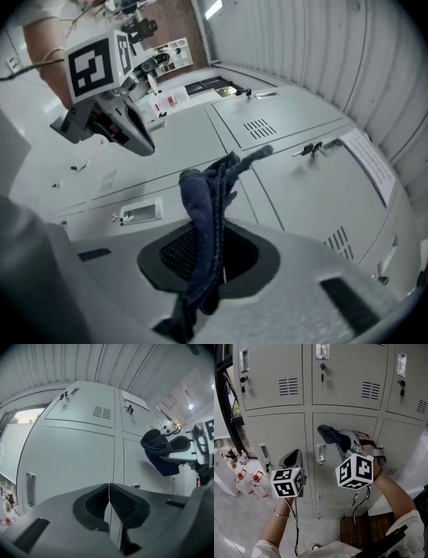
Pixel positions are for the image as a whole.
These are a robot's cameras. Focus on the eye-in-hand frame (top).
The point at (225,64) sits 94.4 inches from the camera.
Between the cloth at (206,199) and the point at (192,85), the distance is 151.8 inches.
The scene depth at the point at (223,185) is 4.0 inches.
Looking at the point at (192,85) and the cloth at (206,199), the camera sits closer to the cloth at (206,199).
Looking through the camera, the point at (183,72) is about 115.9 inches away.
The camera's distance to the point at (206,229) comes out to 3.3 inches.
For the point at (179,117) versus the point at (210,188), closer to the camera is the point at (210,188).
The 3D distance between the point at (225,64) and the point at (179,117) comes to 144.9 inches.
